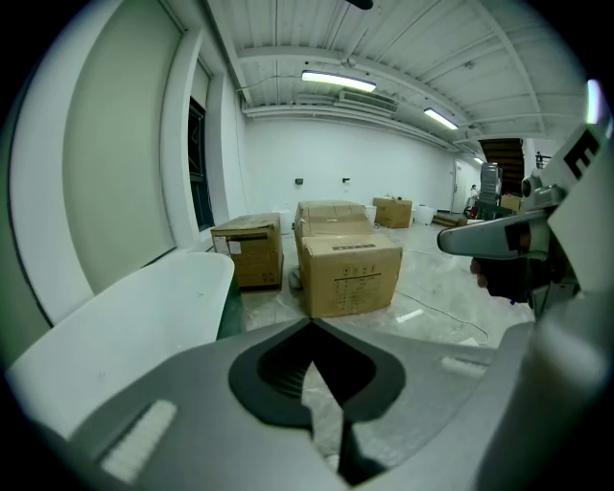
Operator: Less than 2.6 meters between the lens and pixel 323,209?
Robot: yes
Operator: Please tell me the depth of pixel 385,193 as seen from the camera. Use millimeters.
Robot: I'd estimate 3180 millimeters.
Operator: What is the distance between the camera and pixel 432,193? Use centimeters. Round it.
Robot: It's 336 centimeters away.
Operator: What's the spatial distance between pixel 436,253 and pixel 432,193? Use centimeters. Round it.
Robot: 311 centimeters or so.
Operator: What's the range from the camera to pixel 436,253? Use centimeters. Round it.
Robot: Roughly 160 centimeters.
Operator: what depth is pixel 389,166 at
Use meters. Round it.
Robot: Around 2.96 meters.
